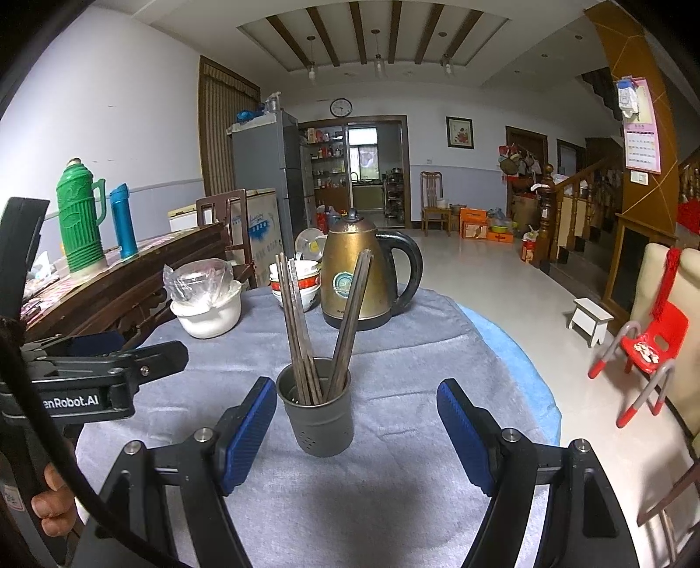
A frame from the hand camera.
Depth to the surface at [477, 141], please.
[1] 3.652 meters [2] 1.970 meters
[1]
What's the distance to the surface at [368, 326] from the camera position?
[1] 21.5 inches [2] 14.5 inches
[1]
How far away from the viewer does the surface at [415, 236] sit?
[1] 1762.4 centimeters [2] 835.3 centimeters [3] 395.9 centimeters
[3]
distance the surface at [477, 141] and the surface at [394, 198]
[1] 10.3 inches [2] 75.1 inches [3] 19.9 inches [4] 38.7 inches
[2]
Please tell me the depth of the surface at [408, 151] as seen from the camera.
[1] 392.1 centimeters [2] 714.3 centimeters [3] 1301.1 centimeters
[1]
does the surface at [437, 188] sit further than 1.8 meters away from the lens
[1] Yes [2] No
[1]
